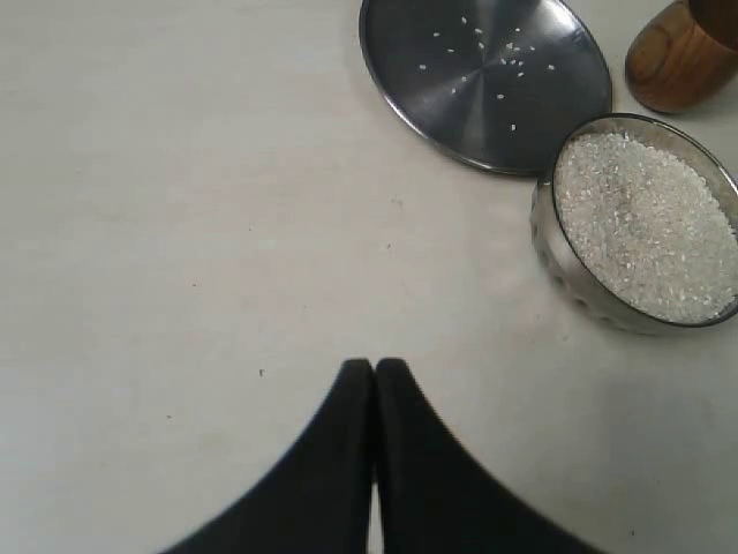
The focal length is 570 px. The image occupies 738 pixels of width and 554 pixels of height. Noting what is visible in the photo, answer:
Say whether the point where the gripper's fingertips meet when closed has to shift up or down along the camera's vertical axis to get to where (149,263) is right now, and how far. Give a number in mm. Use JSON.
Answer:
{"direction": "up", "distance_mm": 25}

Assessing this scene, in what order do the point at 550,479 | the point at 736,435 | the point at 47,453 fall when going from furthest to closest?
the point at 736,435 > the point at 550,479 > the point at 47,453

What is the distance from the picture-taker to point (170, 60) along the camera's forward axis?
1.213ft

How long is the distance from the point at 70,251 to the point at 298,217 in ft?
0.409

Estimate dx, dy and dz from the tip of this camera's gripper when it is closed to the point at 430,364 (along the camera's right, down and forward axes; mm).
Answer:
(36, 34, 211)

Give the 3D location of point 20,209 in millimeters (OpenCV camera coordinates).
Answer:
(-186, -22, 308)

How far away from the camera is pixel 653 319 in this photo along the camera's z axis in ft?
0.997

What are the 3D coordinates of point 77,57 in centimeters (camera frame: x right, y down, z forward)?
(-17.8, -12.0, 35.4)

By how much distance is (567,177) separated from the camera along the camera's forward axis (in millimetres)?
340

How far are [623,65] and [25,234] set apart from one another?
0.456 meters

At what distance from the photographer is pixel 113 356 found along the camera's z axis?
0.290 m

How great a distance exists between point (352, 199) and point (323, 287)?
64mm

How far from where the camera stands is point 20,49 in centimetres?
34.6

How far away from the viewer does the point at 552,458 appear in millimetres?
326

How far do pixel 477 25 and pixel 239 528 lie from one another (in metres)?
0.452

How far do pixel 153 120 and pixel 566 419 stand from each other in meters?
0.307

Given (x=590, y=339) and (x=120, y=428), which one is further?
(x=590, y=339)

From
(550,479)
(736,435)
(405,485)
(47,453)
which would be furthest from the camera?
(736,435)

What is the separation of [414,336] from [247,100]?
0.612 feet

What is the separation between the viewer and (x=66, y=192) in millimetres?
318

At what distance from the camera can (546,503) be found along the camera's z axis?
0.315m

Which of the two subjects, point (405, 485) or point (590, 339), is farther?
point (590, 339)

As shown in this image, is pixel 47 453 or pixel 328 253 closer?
pixel 47 453

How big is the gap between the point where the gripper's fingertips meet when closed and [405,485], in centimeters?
4.8

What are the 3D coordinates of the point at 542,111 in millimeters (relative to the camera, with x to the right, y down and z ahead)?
(132, -106, 430)

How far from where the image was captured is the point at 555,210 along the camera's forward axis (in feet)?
1.043

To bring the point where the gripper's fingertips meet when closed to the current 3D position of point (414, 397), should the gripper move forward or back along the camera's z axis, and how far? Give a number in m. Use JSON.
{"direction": "back", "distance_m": 0.022}
